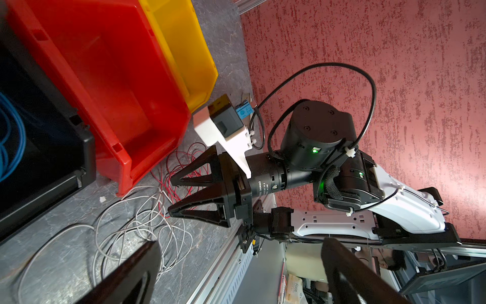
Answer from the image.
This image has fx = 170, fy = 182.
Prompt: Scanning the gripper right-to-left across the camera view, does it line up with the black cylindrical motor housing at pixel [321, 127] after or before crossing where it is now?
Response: Before

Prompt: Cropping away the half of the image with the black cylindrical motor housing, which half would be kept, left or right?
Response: Left

